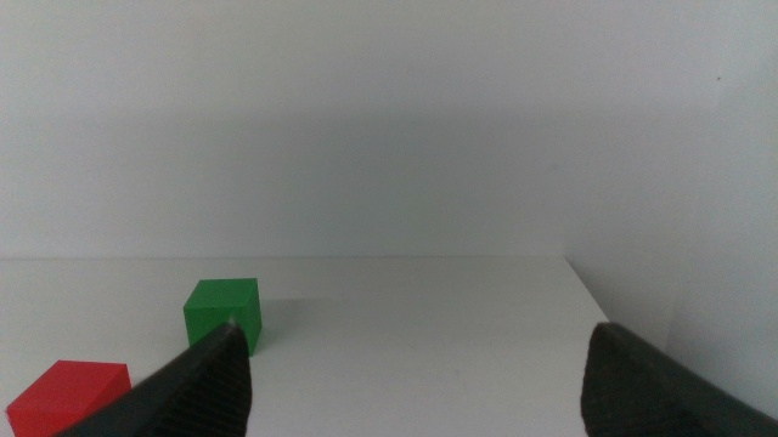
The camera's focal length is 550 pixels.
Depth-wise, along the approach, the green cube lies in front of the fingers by 0.295m.
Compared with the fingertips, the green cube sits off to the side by 0.142m left.
